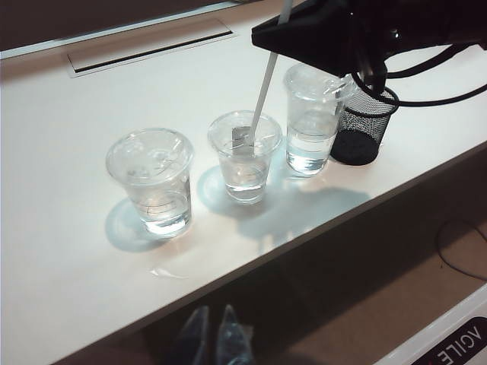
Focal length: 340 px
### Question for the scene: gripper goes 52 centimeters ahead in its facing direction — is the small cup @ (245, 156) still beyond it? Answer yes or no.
no

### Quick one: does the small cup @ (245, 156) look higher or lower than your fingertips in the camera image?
higher

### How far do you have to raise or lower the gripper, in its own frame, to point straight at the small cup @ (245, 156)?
down by 9.8 centimeters

